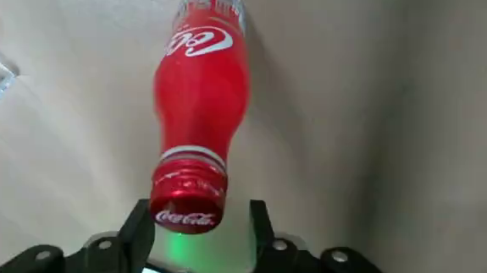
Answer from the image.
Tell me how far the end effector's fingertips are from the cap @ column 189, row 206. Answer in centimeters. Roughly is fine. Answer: Around 5 centimeters, I'd say.
